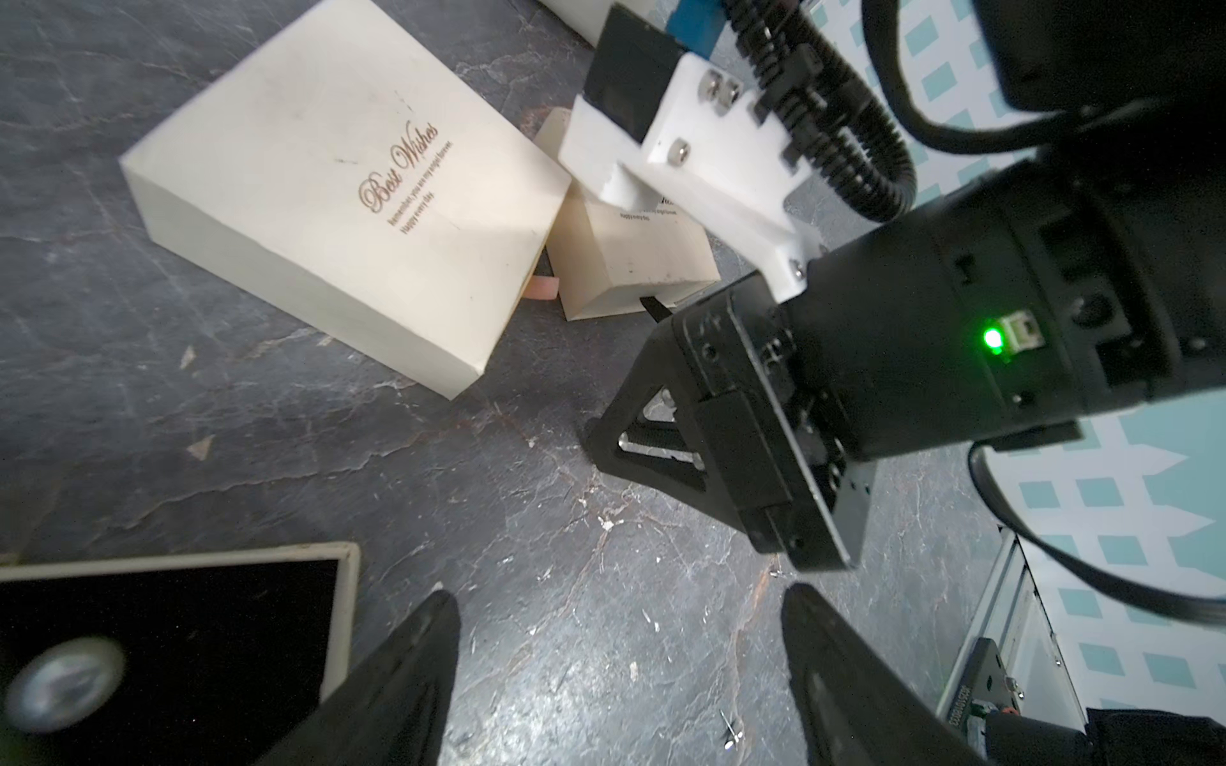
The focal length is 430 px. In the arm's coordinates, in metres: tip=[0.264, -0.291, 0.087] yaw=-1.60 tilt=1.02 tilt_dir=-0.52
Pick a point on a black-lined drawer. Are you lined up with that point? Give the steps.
Black-lined drawer: pixel (345, 629)
Spot straight below the gripper: (491, 593)
Gap right in the picture ≈ -0.046 m
Gap up in the picture ≈ -0.004 m
Picture right, in the arm's axes = (cos(yaw), sin(yaw)) = (cos(-1.60), sin(-1.60)) = (-0.029, -1.000)
Picture up, in the arm's axes = (-sin(yaw), cos(yaw)) = (1.000, -0.029)
Move = gap right × picture right + gap up × picture up = -0.046 × (-0.029, -1.000) + (-0.004) × (1.000, -0.029) = (-0.003, 0.046) m
Target = tip + move = (0.264, -0.291) + (-0.003, 0.046) = (0.261, -0.245) m
Distance to move = √((-0.003)² + 0.046²) = 0.046 m
Lined up (within 0.02 m)? 0.046 ≥ 0.02, so no
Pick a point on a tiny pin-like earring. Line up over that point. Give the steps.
Tiny pin-like earring: pixel (733, 733)
Spot straight below the gripper: (491, 593)
Gap right in the picture ≈ 0.123 m
Gap up in the picture ≈ -0.060 m
Picture right, in the arm's axes = (cos(yaw), sin(yaw)) = (cos(-1.60), sin(-1.60)) = (-0.029, -1.000)
Picture up, in the arm's axes = (-sin(yaw), cos(yaw)) = (1.000, -0.029)
Move = gap right × picture right + gap up × picture up = 0.123 × (-0.029, -1.000) + (-0.060) × (1.000, -0.029) = (-0.064, -0.121) m
Target = tip + move = (0.264, -0.291) + (-0.064, -0.121) = (0.200, -0.412) m
Distance to move = √((-0.064)² + (-0.121)²) = 0.137 m
Lined up already (within 0.02 m)? 0.137 ≥ 0.02, so no
